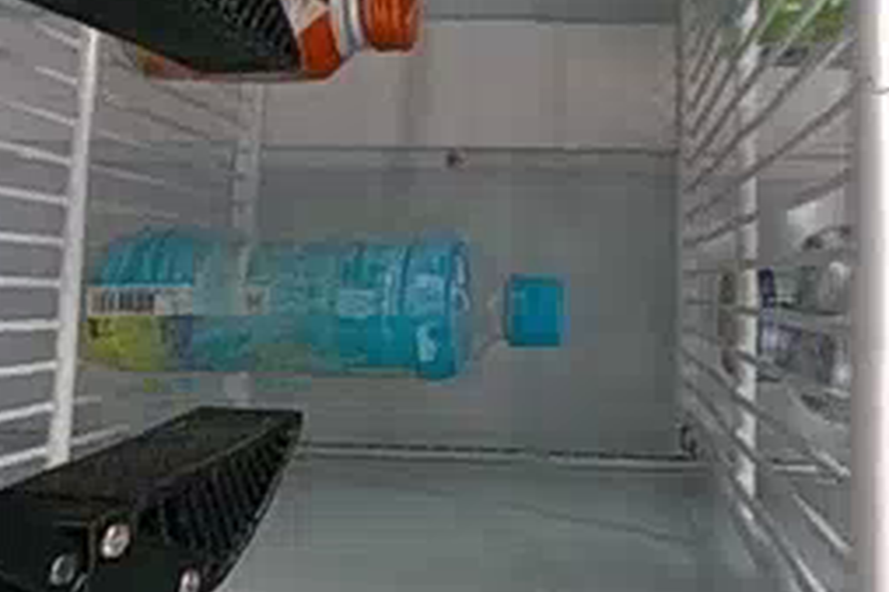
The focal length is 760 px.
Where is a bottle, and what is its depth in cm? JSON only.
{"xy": [365, 306], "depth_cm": 31.0}
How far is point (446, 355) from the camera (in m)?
0.31
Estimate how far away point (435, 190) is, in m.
0.49
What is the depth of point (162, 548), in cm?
12.8
